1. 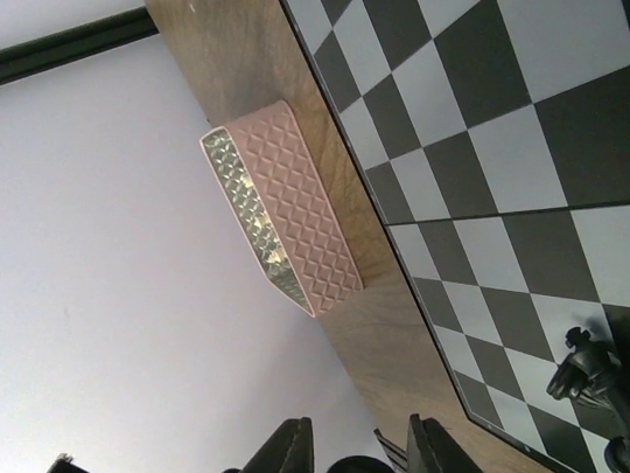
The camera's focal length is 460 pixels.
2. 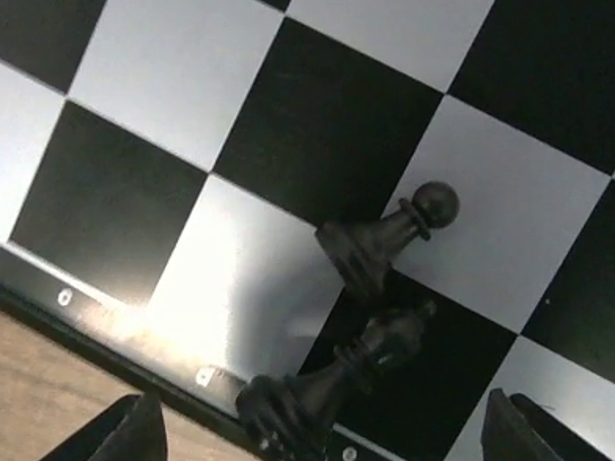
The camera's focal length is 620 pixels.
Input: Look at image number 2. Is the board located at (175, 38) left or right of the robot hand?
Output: left
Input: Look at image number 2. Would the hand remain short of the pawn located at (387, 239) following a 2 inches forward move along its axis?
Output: Nope
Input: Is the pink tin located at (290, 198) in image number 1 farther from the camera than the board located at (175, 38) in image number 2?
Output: Yep
